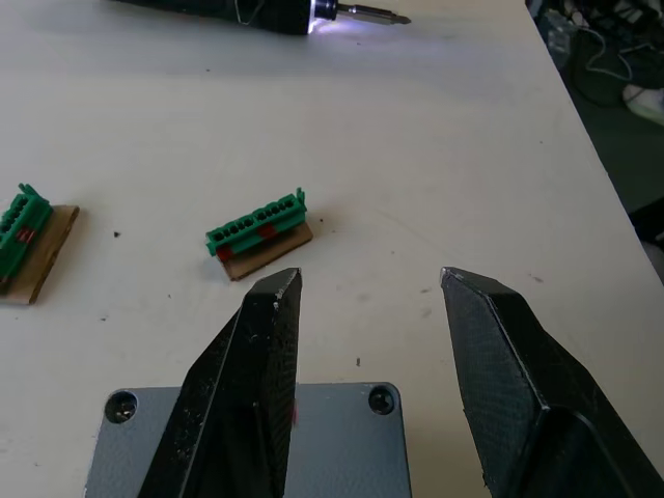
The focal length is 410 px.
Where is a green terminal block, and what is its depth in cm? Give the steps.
Location: (282, 215)
Edge pixels: (208, 250), (303, 203)
Apparent span = sqrt((303 - 208)^2 + (250 - 203)^2) = 106 px
True span: about 4.7 cm
Depth = focal length * true span / apparent span = 410 * 4.7 / 106 = 18.2 cm
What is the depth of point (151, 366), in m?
0.16
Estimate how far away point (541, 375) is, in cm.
6.1
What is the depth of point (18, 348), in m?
0.16
